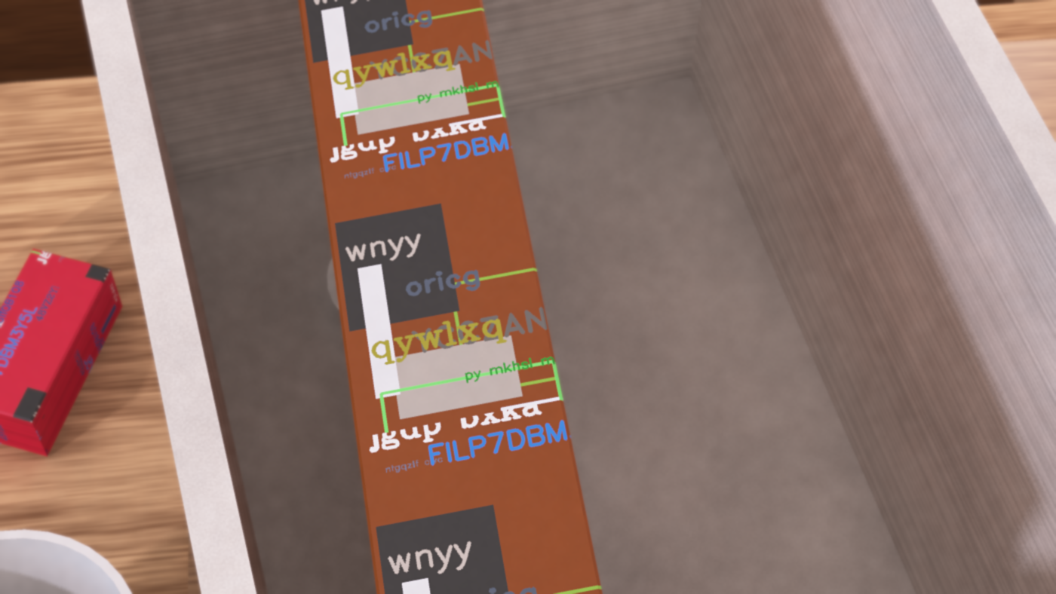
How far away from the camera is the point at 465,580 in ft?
1.365

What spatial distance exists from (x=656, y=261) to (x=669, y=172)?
48 mm

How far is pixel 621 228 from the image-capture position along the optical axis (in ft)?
2.443

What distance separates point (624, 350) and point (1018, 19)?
26.8 cm

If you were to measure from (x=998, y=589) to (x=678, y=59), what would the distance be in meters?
0.299

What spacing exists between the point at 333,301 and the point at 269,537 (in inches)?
3.92

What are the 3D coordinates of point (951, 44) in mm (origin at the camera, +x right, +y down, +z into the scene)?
(127, -76, 522)

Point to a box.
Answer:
[50,344]

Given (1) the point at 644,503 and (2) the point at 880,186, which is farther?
(1) the point at 644,503

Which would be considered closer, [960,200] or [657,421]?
[960,200]

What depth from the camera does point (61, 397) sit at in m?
0.680

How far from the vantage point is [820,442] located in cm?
69.1

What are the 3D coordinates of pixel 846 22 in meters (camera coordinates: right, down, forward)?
(0.109, -0.094, 0.597)

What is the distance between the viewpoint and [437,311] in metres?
0.454

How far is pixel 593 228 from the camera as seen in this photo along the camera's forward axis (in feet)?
2.441

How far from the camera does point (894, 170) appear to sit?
0.585 metres

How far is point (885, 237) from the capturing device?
1.989 feet

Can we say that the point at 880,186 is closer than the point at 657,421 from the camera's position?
Yes
